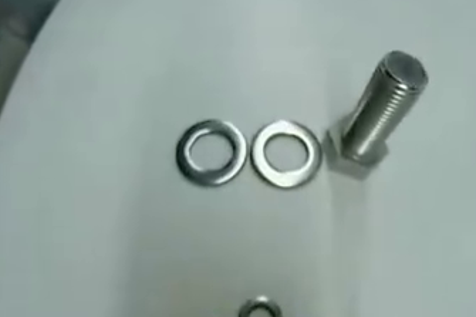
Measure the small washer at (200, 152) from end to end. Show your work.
Real size ≈ 3.5 cm
Opposite edges: (176, 152), (246, 152)
Size in the image = 246 - 176 = 70 px
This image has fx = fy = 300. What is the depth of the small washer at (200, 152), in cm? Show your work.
Depth = focal length × real size / size in the image = 300 × 3.5 / 70 = 15.0 cm
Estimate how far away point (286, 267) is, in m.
0.13
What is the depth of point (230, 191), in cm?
14.2
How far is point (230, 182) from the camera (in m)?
0.14
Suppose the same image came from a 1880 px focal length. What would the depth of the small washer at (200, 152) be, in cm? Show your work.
Depth = focal length × real size / size in the image = 1880 × 3.5 / 70 = 94.0 cm
